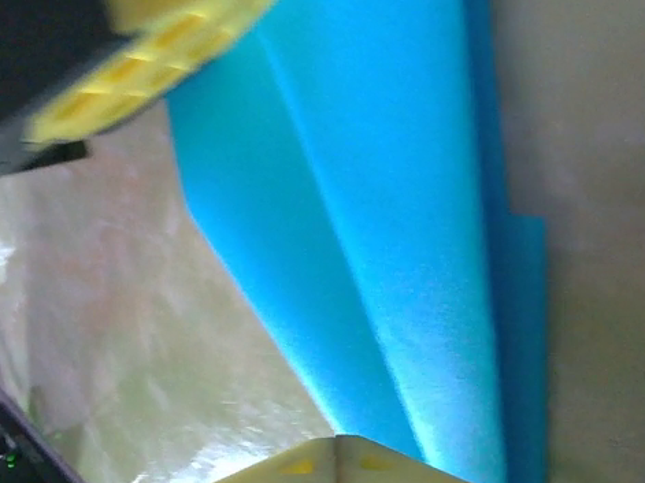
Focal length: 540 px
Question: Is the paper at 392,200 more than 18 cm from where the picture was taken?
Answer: Nope.

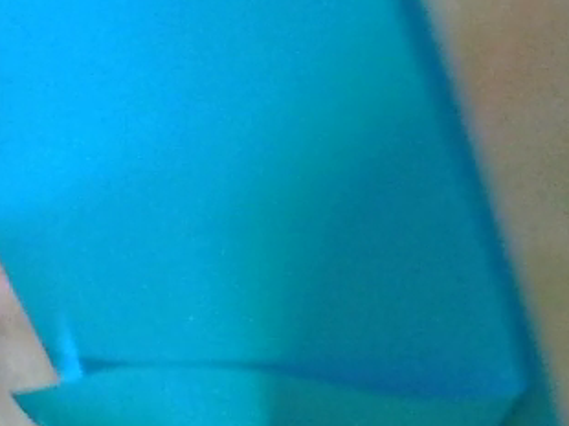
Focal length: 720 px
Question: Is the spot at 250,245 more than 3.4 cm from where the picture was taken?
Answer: Yep.

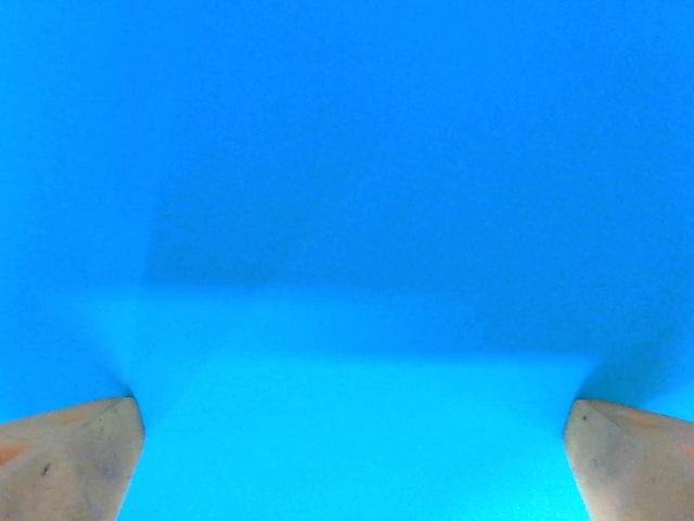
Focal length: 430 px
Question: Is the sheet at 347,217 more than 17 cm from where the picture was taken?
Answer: Nope.

